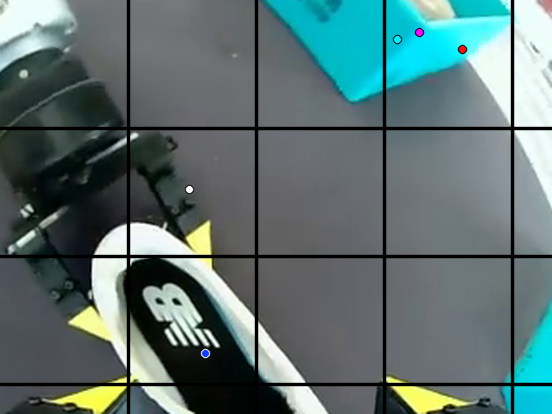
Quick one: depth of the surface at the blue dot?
22.2 cm
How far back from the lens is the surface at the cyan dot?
28.6 cm
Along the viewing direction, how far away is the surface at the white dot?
29.5 cm
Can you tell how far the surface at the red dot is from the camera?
40.3 cm
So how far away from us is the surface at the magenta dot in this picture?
26.5 cm
